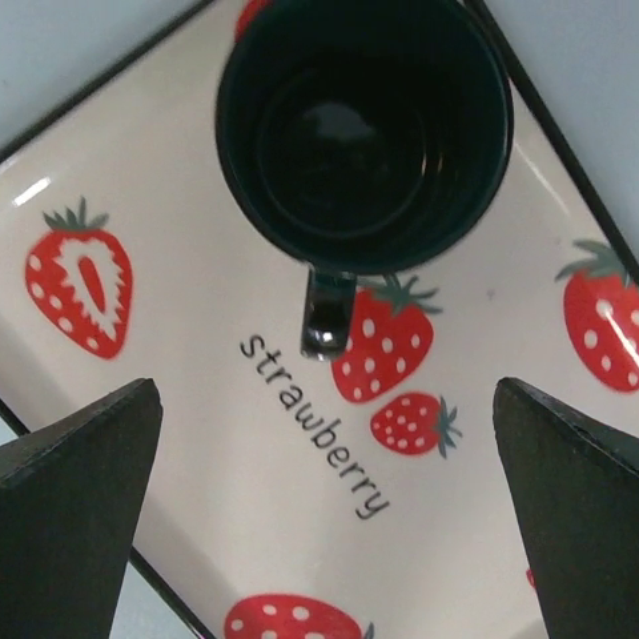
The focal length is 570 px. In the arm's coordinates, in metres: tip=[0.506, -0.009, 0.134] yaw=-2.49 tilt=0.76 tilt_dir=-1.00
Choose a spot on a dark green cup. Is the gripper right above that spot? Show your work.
Dark green cup: at (364, 116)
Going straight down, the gripper lands at: (308, 326)
Error right in the image ≈ 0.023 m
Error up in the image ≈ 0.092 m
Image right, in the arm's axes = (cos(yaw), sin(yaw)) = (cos(-2.49), sin(-2.49)) = (-0.795, -0.606)
Image up, in the arm's axes = (-sin(yaw), cos(yaw)) = (0.606, -0.795)
Move = error right · image right + error up · image up = 0.023 · (-0.795, -0.606) + 0.092 · (0.606, -0.795) = (0.037, -0.087) m
New position = tip + move = (0.506, -0.009) + (0.037, -0.087) = (0.543, -0.096) m
Length of the move = √(0.037² + (-0.087)²) = 0.095 m
Lined up (within 0.02 m)? 0.095 ≥ 0.02, so no
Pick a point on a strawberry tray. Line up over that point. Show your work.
Strawberry tray: at (97, 278)
Going straight down, the gripper lands at: (308, 326)
Error right in the image ≈ -0.092 m
Error up in the image ≈ 0.023 m
Image right, in the arm's axes = (cos(yaw), sin(yaw)) = (cos(-2.49), sin(-2.49)) = (-0.795, -0.606)
Image up, in the arm's axes = (-sin(yaw), cos(yaw)) = (0.606, -0.795)
Move = error right · image right + error up · image up = -0.092 · (-0.795, -0.606) + 0.023 · (0.606, -0.795) = (0.087, 0.037) m
New position = tip + move = (0.506, -0.009) + (0.087, 0.037) = (0.593, 0.028) m
Length of the move = √(0.087² + 0.037²) = 0.095 m
Lined up already (within 0.02 m)? 0.095 ≥ 0.02, so no
